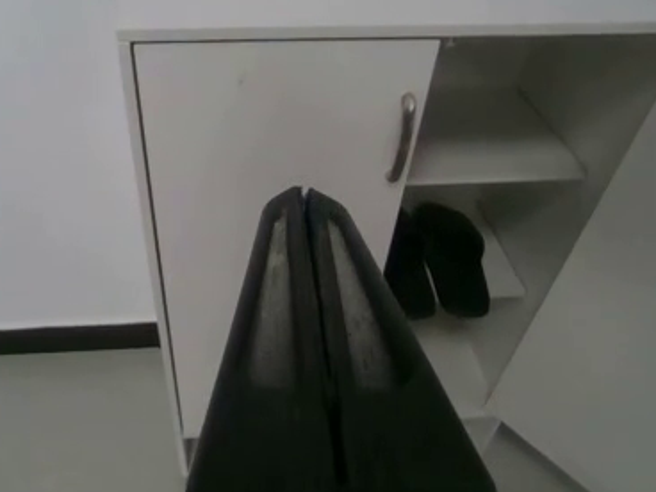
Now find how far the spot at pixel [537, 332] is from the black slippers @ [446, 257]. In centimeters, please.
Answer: About 16.0 centimeters.
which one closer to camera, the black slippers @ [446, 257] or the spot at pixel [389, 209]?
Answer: It's the spot at pixel [389, 209].
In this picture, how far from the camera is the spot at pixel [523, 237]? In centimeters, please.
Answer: The spot at pixel [523, 237] sits about 89.5 centimeters away.
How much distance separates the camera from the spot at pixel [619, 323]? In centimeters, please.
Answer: I'd estimate 75.8 centimeters.
